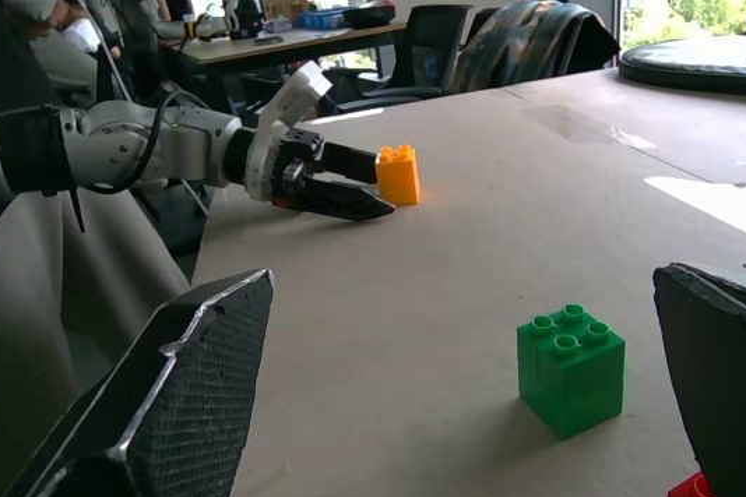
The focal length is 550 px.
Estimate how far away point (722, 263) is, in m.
0.30
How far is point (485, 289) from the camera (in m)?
0.32
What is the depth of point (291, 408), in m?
0.25
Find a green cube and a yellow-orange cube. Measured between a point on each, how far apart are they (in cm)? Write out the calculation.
Green cube: pixel (570, 355), depth ~ 20.5 cm
Yellow-orange cube: pixel (396, 164), depth ~ 43.0 cm
Difference in the image plane ~ 12.2 cm
Depth difference = 43.0 - 20.5 = 22.5 cm
Total distance = sqrt(difference in the image plane**2 + depth difference**2) = sqrt(12.2**2 + 22.5**2) = 25.6 cm
